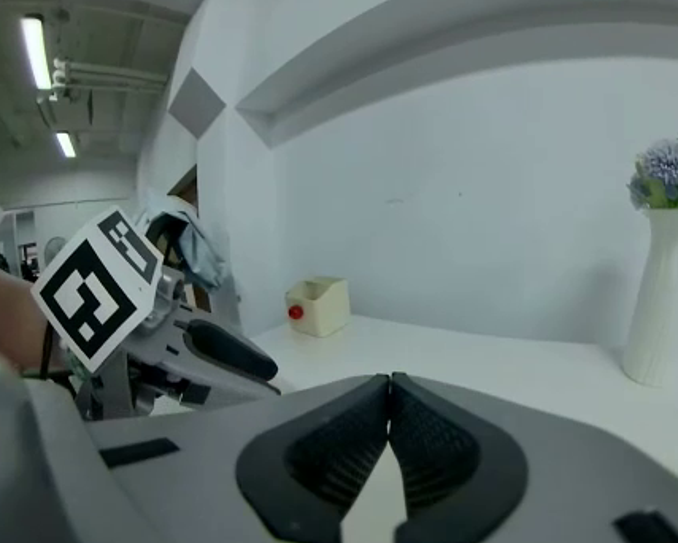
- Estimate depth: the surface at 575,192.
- approximately 30.8 centimeters
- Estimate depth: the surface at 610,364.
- approximately 21.1 centimeters
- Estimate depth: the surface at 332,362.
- approximately 42.8 centimeters
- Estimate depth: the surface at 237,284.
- approximately 93.8 centimeters
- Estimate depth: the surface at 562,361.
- approximately 26.8 centimeters
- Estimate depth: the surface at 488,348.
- approximately 36.9 centimeters
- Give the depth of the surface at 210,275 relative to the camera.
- approximately 73.9 centimeters
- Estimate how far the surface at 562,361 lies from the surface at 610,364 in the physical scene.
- approximately 8.1 centimeters
